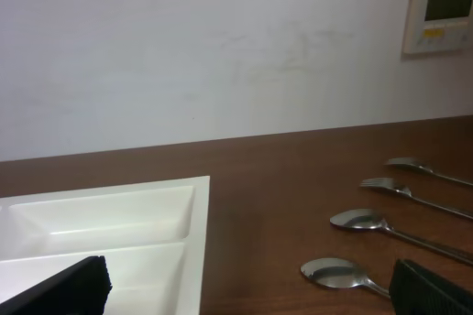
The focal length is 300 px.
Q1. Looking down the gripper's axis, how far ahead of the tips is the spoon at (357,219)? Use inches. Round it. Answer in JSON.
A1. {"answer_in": 9}

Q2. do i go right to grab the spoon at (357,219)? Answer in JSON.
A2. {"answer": true}

